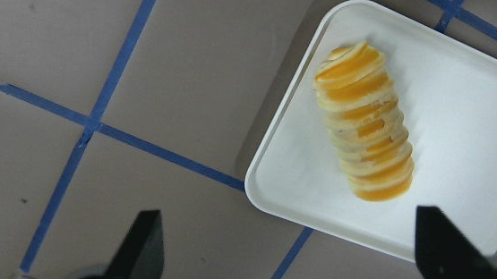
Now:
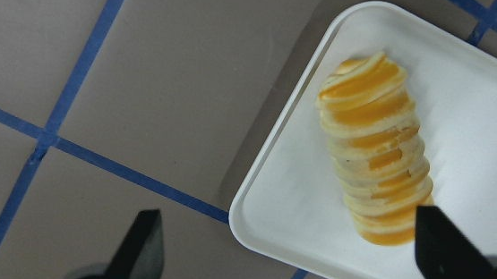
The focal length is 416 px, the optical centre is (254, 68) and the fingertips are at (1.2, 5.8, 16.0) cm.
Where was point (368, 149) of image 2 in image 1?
[356, 120]
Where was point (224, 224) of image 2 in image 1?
[240, 192]
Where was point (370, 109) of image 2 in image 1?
[356, 87]
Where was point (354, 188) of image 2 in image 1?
[346, 153]
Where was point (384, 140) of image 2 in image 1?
[369, 112]
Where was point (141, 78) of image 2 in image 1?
[168, 71]
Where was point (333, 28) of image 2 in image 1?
[324, 22]
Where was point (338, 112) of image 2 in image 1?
[331, 91]
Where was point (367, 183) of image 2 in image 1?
[357, 148]
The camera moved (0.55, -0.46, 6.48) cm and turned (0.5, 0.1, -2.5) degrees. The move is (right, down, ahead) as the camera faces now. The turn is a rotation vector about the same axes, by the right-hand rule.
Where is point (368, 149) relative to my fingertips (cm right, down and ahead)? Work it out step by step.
Same point in image 1: (356, 120)
Lens distortion: small
With the camera's turn undone = (356, 120) rotated by (-0.5, -0.1, 2.5) degrees = (353, 128)
Parallax in y = 128 - 149 = -21 px
Pixels from centre = 128 - 68 = 60 px
Depth = (focal length * move down - pixels from centre * move ahead) / parallax = (416 * (-0.46) - 60 * 6.48) / (-21) = (-191.36 - 388.8) / (-21) = -580.16 / (-21) = 27.6 cm
Right of the camera = (x - centre x) * depth / focal length = (368 - 254) * 27.6 / 416 = 7.6 cm
Down from the camera = (y - centre y) * depth / focal length = (149 - 68) * 27.6 / 416 = 5.4 cm
Offset = (right, down, depth) - fingertips = (7.6, 5.4, 27.6) - (1.2, 5.8, 16.0) = (6.4, -0.4, 11.6) cm
Between the fingers? no
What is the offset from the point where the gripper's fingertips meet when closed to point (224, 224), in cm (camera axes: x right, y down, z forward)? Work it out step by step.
Same point in image 1: (240, 192)
Lens distortion: small
With the camera's turn undone = (240, 192) rotated by (-0.5, -0.1, 2.5) degrees = (234, 195)
Parallax in y = 195 - 224 = -29 px
Pixels from centre = 195 - 68 = 127 px
Depth = (focal length * move down - pixels from centre * move ahead) / parallax = (416 * (-0.46) - 127 * 6.48) / (-29) = (-191.36 - 822.96) / (-29) = -1014.32 / (-29) = 35.0 cm
Right of the camera = (x - centre x) * depth / focal length = (224 - 254) * 35.0 / 416 = -2.5 cm
Down from the camera = (y - centre y) * depth / focal length = (224 - 68) * 35.0 / 416 = 13.1 cm
Offset = (right, down, depth) - fingertips = (-2.5, 13.1, 35.0) - (1.2, 5.8, 16.0) = (-3.7, 7.3, 19.0) cm
Between the fingers? no
